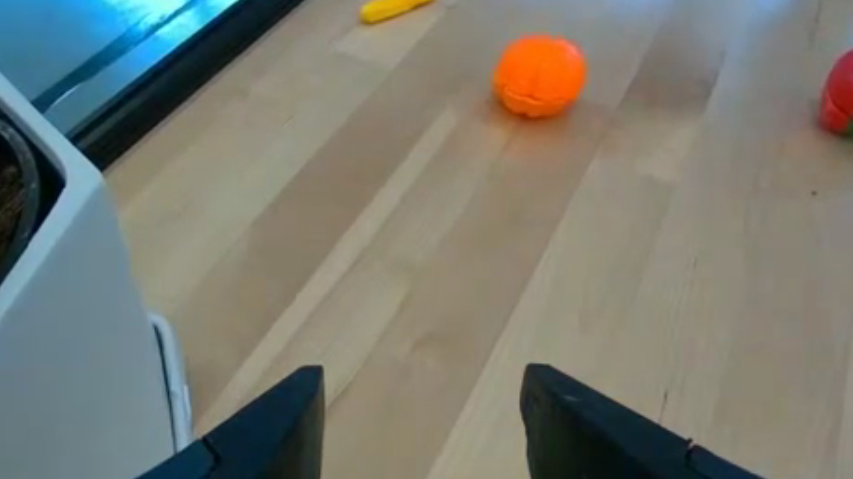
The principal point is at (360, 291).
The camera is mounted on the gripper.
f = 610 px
Operator: I need the 3D location of the dimpled orange ball in the camera's coordinate frame (x right, y up, z backward). What is it in centimeters?
Robot: (10.3, 12.3, -34.8)
